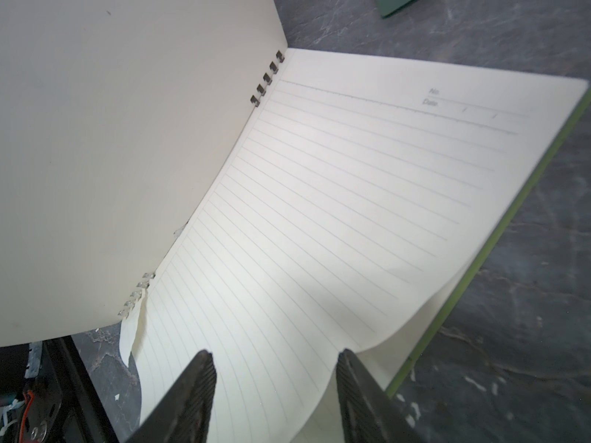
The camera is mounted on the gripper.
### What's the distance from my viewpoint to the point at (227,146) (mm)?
Approx. 197 millimeters

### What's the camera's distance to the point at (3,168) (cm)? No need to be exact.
Approx. 10 centimeters

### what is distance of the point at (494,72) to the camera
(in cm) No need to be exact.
Approx. 13 centimeters

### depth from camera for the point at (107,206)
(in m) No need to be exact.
Approx. 0.15 meters

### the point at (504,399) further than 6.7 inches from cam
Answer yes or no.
No

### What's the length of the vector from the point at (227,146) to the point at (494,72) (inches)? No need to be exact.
Approx. 7 inches

